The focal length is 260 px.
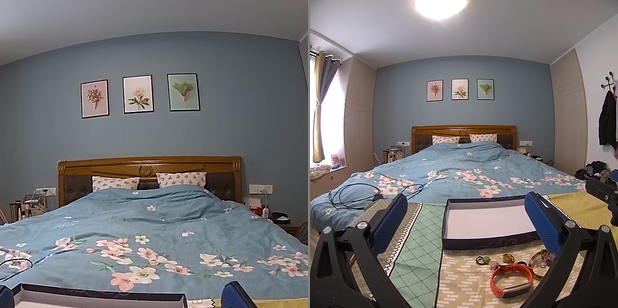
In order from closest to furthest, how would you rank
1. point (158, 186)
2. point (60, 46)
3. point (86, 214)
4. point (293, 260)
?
1. point (293, 260)
2. point (86, 214)
3. point (158, 186)
4. point (60, 46)

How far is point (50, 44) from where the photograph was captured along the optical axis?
259.5cm

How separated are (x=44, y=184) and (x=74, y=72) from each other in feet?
4.24

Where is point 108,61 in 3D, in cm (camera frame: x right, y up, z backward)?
(-44.7, 102.0, -263.3)

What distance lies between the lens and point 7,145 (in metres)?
2.69

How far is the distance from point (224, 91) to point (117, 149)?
124.2 centimetres

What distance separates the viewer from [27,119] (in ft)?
8.79

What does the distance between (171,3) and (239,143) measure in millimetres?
1470

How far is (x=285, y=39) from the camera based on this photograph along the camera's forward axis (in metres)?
2.47

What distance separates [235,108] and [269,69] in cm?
64.3

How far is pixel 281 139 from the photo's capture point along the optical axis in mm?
2392

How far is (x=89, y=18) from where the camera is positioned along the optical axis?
87.49 inches

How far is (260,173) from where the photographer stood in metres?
2.39

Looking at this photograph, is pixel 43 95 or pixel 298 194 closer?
pixel 298 194

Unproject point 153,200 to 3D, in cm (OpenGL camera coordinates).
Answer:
(-0.1, -36.6, -200.7)

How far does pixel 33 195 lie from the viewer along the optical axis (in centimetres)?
258.2

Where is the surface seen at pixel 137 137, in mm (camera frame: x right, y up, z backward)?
(-163, 168, -2532)

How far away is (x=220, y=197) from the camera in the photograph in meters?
2.26

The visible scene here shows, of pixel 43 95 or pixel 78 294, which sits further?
pixel 43 95

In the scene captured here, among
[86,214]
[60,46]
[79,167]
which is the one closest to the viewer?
[86,214]

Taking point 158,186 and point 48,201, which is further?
point 48,201

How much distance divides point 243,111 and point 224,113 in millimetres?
200

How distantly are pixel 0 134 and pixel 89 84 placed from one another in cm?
124.2
